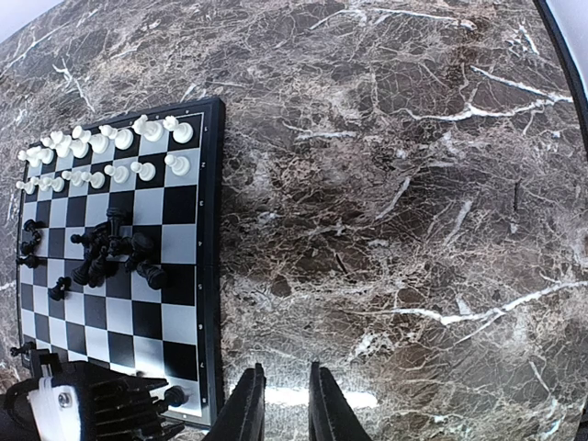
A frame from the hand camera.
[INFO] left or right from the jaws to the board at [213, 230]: left
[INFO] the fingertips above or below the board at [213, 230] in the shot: below
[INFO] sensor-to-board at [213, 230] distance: 240 millimeters
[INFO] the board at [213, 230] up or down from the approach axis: down
